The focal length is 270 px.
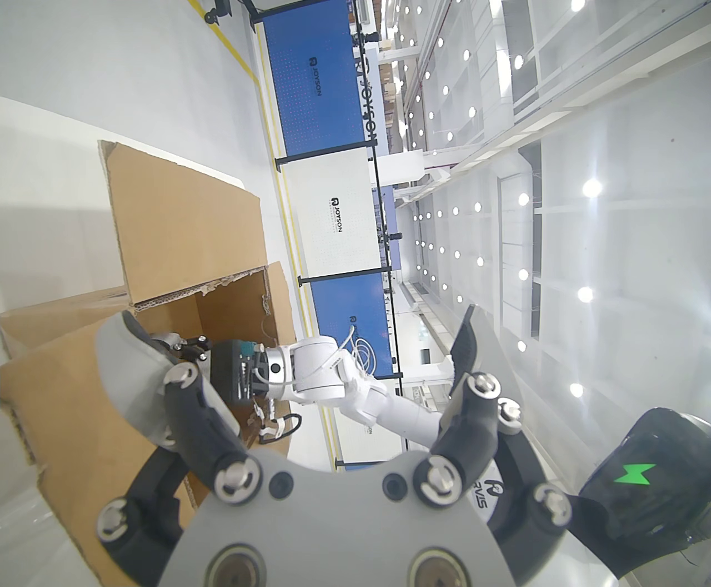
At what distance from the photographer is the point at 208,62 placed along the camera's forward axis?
1.781m

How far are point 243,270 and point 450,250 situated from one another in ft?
24.772

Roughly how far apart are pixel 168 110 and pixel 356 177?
77.06 inches

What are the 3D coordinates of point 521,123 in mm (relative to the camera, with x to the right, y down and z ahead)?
(2745, -2629, 3818)

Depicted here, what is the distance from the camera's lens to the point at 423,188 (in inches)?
260.22

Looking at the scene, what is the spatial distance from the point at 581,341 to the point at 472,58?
5.418m

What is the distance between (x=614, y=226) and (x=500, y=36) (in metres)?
3.575

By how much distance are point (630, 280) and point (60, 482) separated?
496.1 centimetres

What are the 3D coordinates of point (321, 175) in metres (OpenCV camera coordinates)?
(-0.201, -1.377, 2.966)

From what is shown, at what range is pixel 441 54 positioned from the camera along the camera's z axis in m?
5.671

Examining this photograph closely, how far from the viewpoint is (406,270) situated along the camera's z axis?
7850mm

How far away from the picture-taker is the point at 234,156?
2061 mm

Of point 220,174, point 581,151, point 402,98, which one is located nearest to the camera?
point 220,174

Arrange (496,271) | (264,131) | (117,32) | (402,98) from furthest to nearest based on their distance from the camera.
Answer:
(402,98) → (496,271) → (264,131) → (117,32)

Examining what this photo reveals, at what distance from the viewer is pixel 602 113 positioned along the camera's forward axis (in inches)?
124.22

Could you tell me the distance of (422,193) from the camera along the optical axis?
22.678 feet

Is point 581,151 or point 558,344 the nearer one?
point 581,151

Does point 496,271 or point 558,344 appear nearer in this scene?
point 558,344

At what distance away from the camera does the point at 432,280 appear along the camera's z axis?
778.8cm

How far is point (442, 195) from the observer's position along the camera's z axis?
7.080 m

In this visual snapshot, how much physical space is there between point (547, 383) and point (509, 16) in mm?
6222

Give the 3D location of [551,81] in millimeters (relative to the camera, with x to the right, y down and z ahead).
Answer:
(3005, -3061, 3456)

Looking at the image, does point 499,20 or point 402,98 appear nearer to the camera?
point 499,20
